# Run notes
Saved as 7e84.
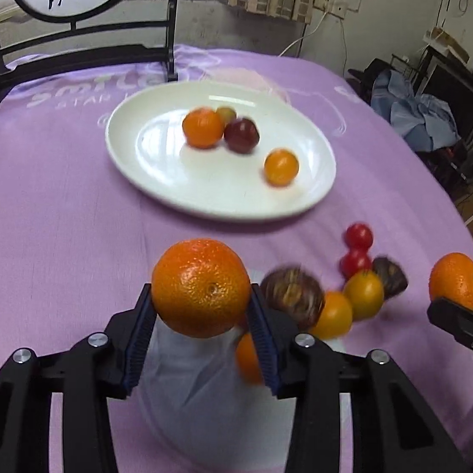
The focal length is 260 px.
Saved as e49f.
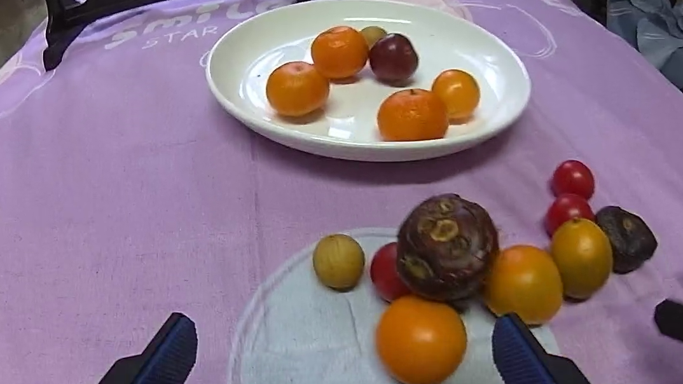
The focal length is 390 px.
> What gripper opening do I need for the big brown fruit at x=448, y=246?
4.0 centimeters.
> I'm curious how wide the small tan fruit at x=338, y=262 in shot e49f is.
2.5 centimeters.
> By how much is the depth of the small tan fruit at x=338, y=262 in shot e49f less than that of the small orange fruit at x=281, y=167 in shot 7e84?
5.8 centimeters.
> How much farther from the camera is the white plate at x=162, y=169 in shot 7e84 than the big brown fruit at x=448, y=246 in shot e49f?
10.9 centimeters.
